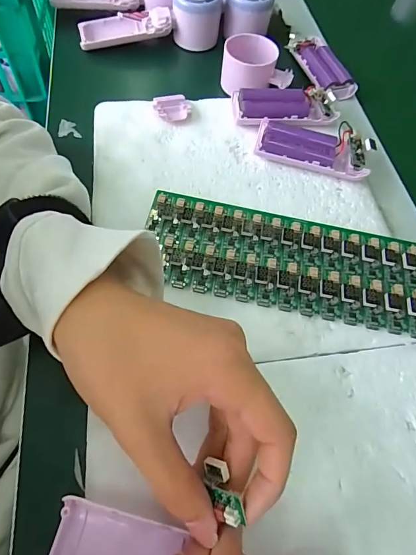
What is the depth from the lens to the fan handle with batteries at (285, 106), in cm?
37.3
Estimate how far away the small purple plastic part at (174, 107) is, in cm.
36.9
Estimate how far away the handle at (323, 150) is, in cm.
34.4
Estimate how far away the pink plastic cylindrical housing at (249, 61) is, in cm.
40.6
